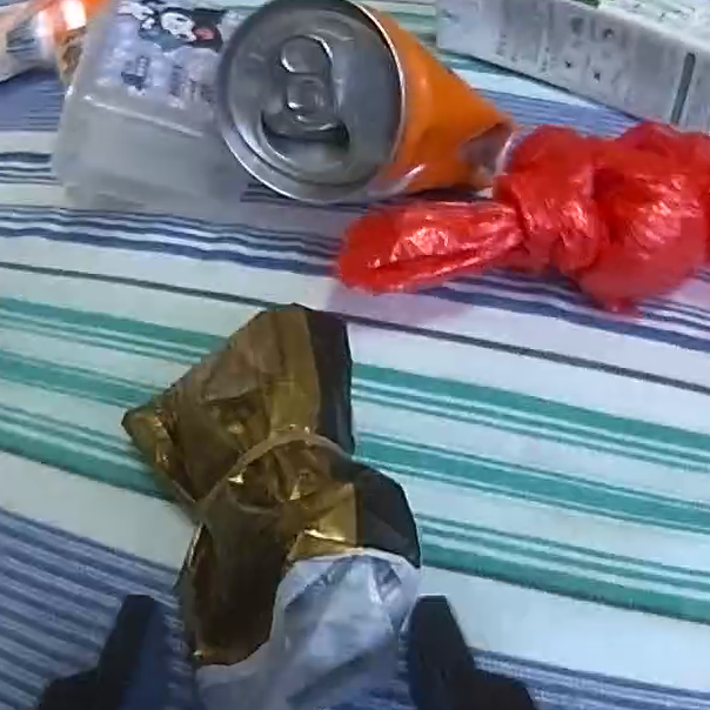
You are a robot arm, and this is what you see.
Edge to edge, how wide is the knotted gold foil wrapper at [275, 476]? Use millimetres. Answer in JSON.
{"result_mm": 37}
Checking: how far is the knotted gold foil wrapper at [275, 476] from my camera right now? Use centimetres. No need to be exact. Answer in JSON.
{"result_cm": 11}
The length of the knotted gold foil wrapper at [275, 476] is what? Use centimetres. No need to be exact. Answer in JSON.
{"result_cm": 7}
